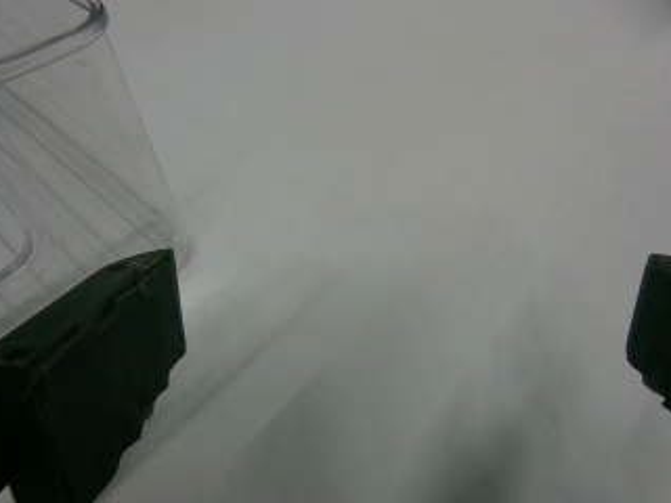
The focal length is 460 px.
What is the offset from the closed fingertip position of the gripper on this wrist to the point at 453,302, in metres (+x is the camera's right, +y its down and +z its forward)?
(0.021, 0.009, 0.031)

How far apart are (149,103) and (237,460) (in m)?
0.156

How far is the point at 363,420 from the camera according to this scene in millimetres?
122

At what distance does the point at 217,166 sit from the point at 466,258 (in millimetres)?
101

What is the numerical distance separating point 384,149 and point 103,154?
4.37 inches

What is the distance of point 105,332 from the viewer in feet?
0.226

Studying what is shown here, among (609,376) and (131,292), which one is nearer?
(131,292)

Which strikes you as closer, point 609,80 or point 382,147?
point 382,147

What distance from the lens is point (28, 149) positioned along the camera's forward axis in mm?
185

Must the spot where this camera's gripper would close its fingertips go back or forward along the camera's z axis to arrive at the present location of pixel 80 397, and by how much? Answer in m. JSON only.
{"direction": "back", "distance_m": 0.049}

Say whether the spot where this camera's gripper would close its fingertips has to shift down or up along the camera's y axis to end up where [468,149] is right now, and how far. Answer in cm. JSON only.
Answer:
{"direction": "up", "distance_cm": 5.0}

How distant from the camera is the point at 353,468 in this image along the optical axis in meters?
0.115

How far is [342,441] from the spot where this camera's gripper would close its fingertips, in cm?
4.5

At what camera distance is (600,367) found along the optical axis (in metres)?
0.129

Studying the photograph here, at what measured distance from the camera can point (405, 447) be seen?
4.63 inches

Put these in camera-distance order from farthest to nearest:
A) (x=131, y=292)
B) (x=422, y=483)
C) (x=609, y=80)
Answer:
(x=609, y=80) → (x=422, y=483) → (x=131, y=292)

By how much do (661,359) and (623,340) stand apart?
2.66 inches

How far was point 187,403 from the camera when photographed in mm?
125

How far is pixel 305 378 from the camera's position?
12.9cm

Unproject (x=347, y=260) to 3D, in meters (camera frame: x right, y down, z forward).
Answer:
(0.004, 0.003, 0.153)

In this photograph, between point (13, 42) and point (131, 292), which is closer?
point (131, 292)

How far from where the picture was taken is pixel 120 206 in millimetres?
167

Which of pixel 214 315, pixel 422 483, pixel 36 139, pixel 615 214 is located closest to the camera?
pixel 422 483

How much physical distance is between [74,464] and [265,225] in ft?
0.350

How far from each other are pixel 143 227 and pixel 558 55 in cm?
21.8

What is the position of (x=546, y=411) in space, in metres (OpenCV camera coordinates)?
(0.059, 0.045, 0.122)

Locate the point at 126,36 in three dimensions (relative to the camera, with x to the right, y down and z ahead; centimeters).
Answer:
(-10.5, -10.8, 23.5)
